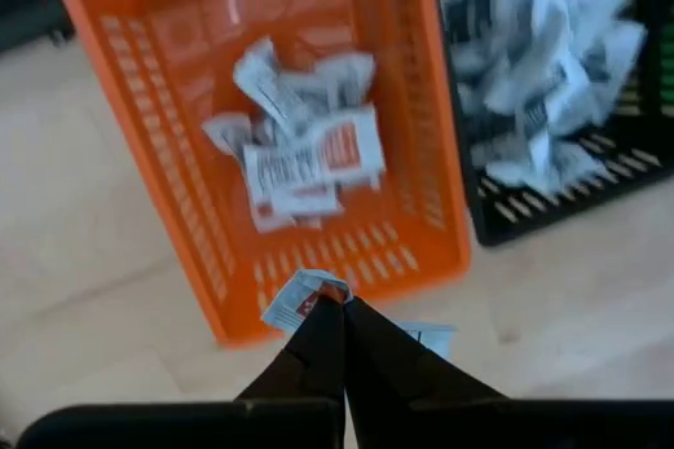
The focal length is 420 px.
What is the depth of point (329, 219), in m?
0.218
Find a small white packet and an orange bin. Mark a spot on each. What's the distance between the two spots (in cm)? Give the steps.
Small white packet: at (337, 155), depth ~ 18.9 cm
Orange bin: at (167, 45), depth ~ 17.9 cm
Offset across the image ~ 8.6 cm
Depth offset = 18.9 - 17.9 = 1.0 cm
Straight-line distance = sqrt(offset across the image**2 + depth offset**2) = sqrt(8.6**2 + 1.0**2) = 8.7 cm
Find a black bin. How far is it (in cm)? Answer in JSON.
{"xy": [650, 144], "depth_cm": 19.1}
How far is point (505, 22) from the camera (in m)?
0.164
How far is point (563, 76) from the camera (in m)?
0.151
